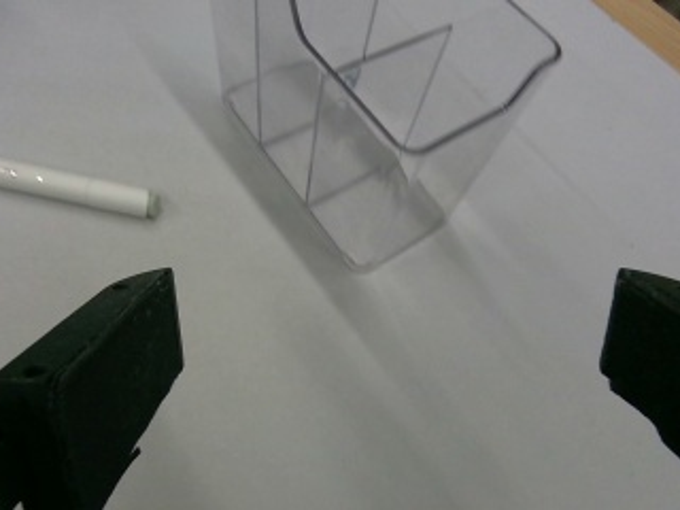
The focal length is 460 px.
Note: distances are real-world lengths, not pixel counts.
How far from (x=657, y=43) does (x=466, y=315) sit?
313 millimetres

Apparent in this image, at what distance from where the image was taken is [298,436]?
0.175m

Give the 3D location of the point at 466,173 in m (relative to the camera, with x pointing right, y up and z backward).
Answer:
(0.049, 0.031, -0.176)

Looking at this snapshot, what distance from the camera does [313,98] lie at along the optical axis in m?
0.158

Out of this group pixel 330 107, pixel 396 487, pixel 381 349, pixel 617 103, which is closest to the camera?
pixel 330 107

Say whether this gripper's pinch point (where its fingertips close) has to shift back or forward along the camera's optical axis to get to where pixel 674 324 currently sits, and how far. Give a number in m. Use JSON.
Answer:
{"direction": "back", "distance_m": 0.039}

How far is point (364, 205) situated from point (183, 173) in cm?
10.1

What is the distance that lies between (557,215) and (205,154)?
184 mm

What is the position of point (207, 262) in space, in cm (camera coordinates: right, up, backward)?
(-5.8, -0.3, -20.2)

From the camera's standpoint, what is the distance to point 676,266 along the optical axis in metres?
0.237

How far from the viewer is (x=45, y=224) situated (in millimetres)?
199

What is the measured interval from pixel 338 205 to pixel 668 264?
0.181 m

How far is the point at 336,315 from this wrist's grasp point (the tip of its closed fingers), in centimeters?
9.0

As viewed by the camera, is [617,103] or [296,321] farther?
[617,103]

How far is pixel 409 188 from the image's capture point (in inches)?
5.80

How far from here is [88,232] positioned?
200 mm

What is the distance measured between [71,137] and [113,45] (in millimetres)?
65

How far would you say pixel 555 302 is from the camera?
0.217 m

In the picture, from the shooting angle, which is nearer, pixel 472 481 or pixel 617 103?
pixel 472 481

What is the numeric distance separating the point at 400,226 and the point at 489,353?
0.071 meters

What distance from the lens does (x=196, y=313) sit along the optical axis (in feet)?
0.626

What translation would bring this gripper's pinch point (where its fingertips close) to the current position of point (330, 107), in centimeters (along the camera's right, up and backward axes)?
(-1.4, 5.5, -3.8)

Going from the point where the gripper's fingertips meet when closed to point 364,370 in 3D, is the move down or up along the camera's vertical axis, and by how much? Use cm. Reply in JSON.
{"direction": "down", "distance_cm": 4.1}

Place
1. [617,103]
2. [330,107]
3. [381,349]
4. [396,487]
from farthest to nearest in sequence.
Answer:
[617,103] → [381,349] → [396,487] → [330,107]

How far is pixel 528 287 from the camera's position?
8.60 inches

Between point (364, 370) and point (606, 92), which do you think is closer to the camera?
point (364, 370)

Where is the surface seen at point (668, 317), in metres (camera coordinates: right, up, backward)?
(0.054, -0.010, -0.074)
